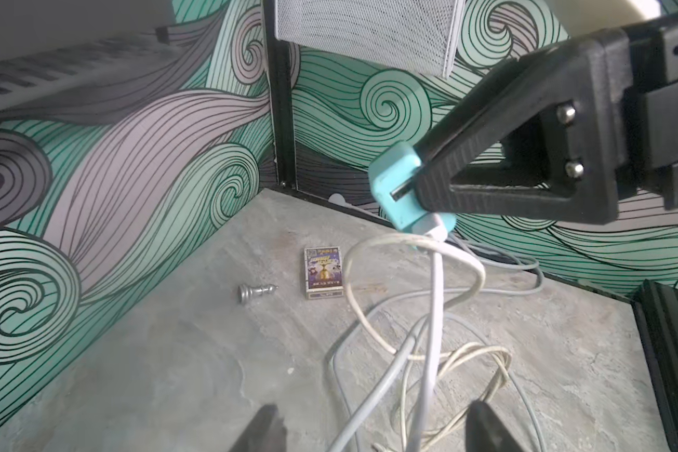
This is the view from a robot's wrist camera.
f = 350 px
### In a straight line, how far is the teal charger block from the fingertips? Answer in a sentence.
The teal charger block lies roughly 3 inches from the fingertips.

